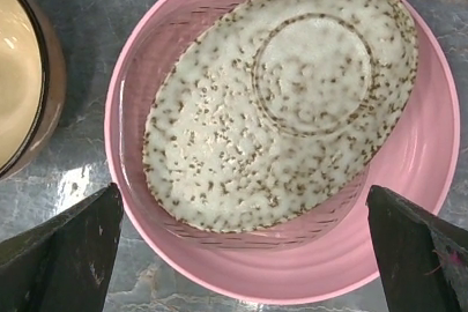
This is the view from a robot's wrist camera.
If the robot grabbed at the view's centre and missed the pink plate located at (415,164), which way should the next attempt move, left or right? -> Right.
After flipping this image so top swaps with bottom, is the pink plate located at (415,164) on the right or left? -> Right.
